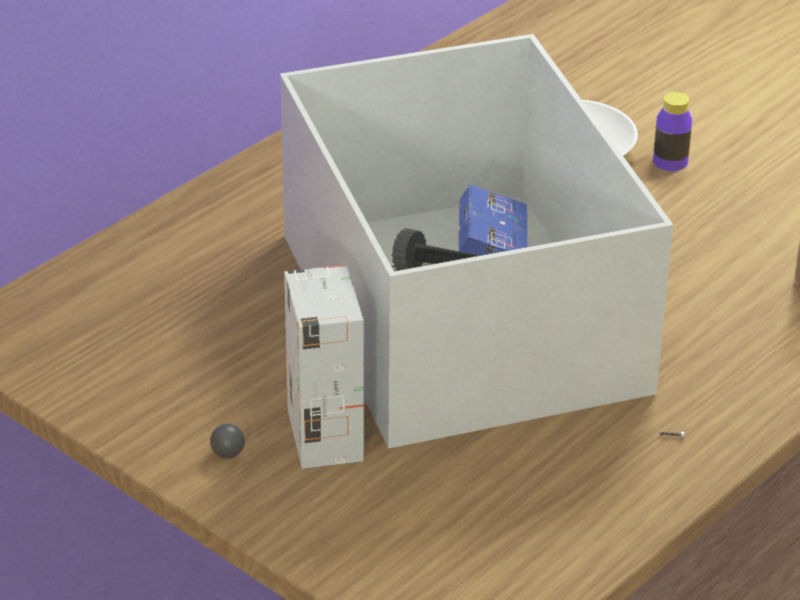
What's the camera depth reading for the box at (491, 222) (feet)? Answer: 8.2 ft
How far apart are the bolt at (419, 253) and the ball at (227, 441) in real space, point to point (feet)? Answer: 1.1 ft
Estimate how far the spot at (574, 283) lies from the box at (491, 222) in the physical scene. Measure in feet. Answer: 0.8 ft
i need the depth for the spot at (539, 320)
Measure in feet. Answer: 7.5 ft
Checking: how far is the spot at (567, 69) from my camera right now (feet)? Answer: 9.7 ft
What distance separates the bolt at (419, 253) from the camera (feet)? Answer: 8.1 ft
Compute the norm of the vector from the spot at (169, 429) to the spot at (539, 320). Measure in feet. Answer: 1.3 ft
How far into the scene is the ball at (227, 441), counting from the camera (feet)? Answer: 7.5 ft
